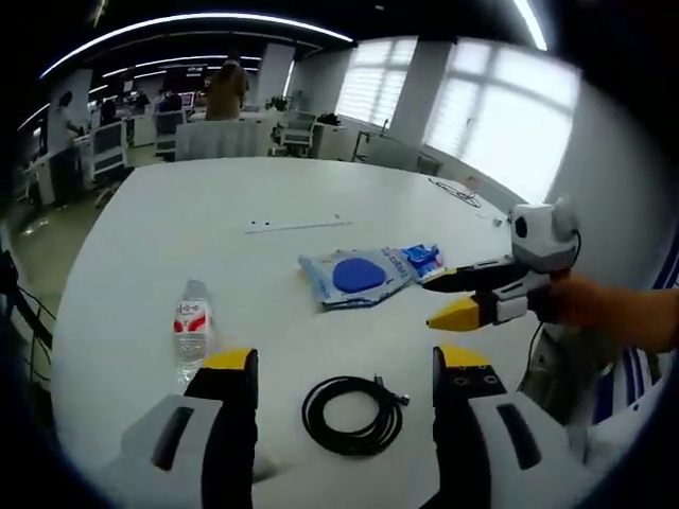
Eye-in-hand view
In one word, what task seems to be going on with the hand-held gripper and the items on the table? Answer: Grasping
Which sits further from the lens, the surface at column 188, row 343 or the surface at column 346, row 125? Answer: The surface at column 346, row 125
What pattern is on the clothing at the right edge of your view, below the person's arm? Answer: Stripes
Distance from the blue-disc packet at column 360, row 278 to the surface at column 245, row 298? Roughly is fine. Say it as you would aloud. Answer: Twenty-one centimetres
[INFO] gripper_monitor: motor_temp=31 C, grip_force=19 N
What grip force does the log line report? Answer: 19 N
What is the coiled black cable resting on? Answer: The coiled black cable is resting on the white table.
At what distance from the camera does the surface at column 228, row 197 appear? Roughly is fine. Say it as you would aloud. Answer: Fifty-five centimetres
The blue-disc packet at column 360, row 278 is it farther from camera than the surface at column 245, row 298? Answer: Yes
